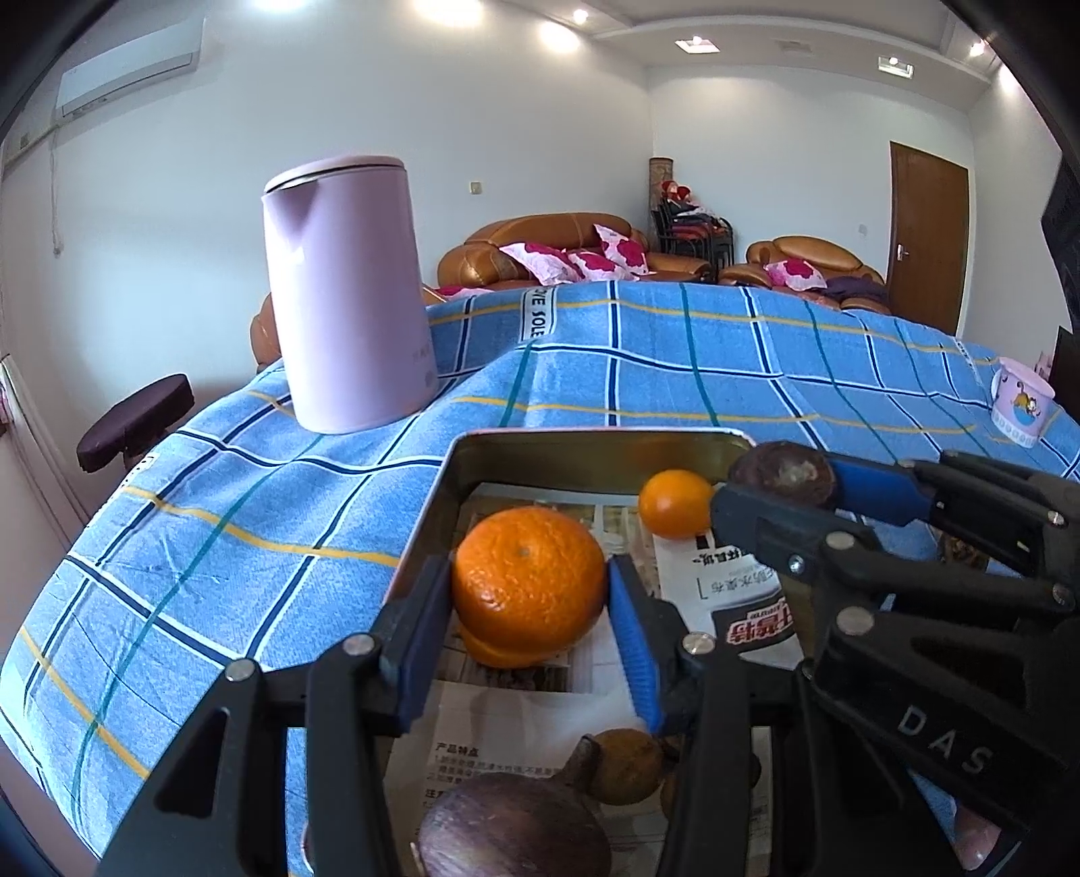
1. Reading the photo row by row from the bottom, which of the dark brown round fruit at (628, 774) or the orange at (530, 571) would you reach first?
the dark brown round fruit
2. Scanning the photo bottom row first and moving up, which gets encountered earlier, the dark brown round fruit at (628, 774) or the orange at (530, 571)?
the dark brown round fruit
